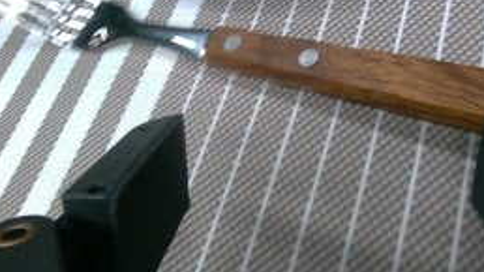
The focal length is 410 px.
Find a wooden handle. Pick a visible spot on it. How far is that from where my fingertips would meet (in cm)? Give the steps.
Where the fingertips would meet: at (322, 147), depth ≈ 11.2 cm
Wooden handle: at (447, 92), depth ≈ 10.4 cm
Ahead = object depth - fingertip depth = 10.4 - 11.2 = -0.8 cm
Right of the fingertips ≈ 3.1 cm
Down from the fingertips ≈ -1.4 cm
Total distance = sqrt(ahead^2 + right^2 + down^2) = sqrt((-0.8)^2 + 3.1^2 + (-1.4)^2) = 3.5 cm
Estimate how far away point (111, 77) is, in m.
0.152
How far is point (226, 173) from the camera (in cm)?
12.4
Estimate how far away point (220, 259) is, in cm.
11.3
